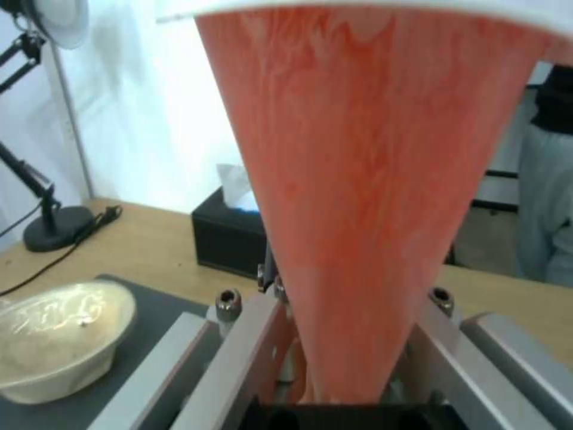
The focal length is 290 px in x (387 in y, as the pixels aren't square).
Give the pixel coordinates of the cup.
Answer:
(364, 197)

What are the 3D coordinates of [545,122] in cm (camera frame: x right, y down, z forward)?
(67.7, -17.9, 75.3)

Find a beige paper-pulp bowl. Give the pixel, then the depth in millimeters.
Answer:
[57, 337], 445 millimeters

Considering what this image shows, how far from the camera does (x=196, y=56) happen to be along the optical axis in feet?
2.141

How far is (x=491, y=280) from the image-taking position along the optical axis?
0.574 metres

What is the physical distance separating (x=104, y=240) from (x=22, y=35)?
0.352 metres

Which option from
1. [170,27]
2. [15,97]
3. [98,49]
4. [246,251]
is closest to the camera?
[246,251]

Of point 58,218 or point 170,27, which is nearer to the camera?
point 170,27

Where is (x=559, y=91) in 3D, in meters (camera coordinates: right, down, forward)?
(0.681, -0.230, 0.720)

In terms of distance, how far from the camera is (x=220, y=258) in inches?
23.66

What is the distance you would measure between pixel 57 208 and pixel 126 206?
166mm

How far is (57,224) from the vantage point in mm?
718

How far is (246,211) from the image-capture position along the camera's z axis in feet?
1.972

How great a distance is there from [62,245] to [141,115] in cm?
30.0

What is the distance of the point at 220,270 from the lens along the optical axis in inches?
24.23

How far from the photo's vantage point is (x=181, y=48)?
661 millimetres

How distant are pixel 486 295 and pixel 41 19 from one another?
2.949 ft

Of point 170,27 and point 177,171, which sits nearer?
point 170,27

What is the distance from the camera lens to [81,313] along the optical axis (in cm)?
45.9
